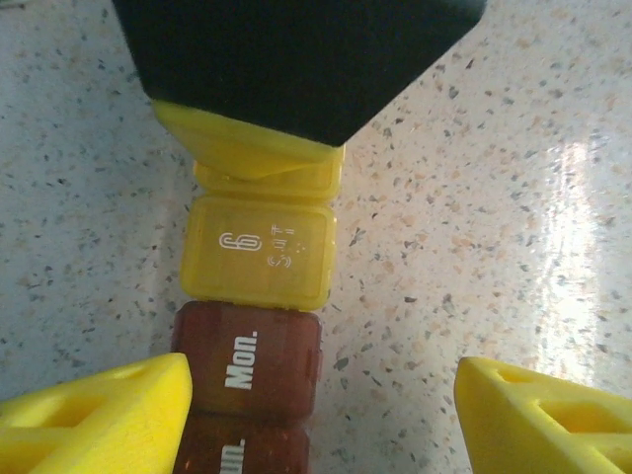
Input: How far left or right should I steer the arm to line up with the red-brown container at x=253, y=357 in inches? Count right as positive.
Output: -0.7
Input: Does the yellow container at x=264, y=254 appear on the left or right relative to the tool tip?
Output: left
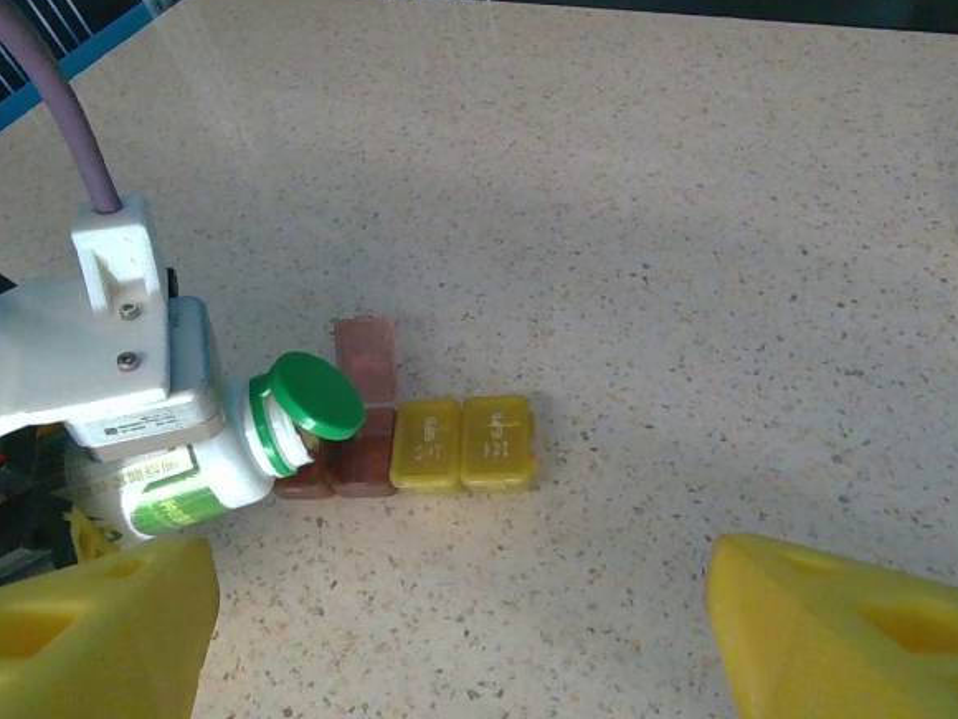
Input: How far left or right should I steer the arm to line up with the yellow container at x=497, y=422 in inches? Positive means right.
Output: 0.7
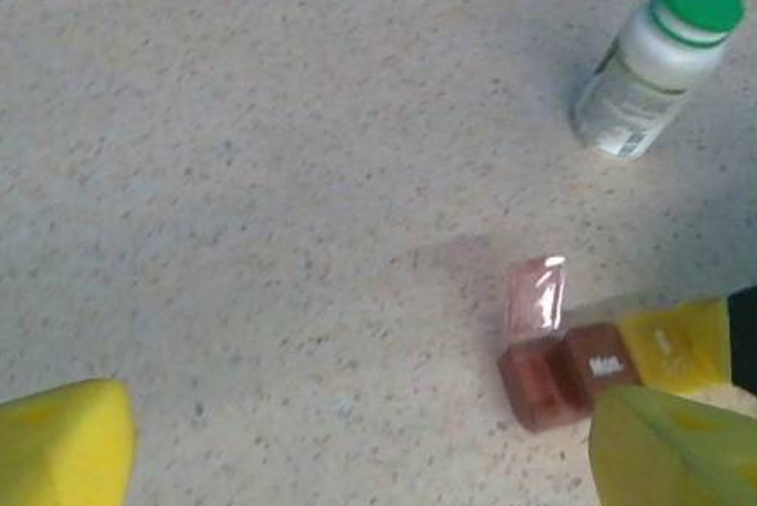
Input: How far left or right should I steer the arm to line up with the bottle at x=668, y=45 in inches? Positive means right.
Output: 5.8
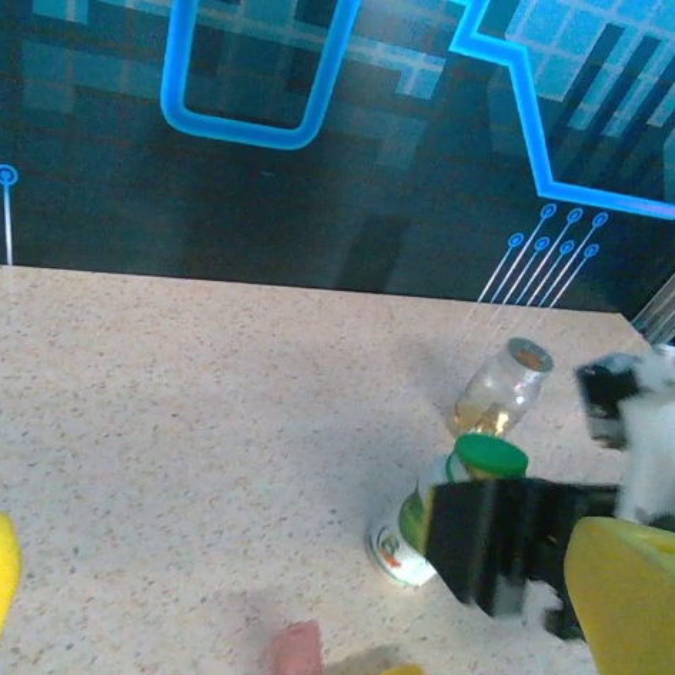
Input: How far left or right should I steer the arm to line up with the bottle at x=497, y=398 in inches? Use signs: + is right.
Output: 6.4
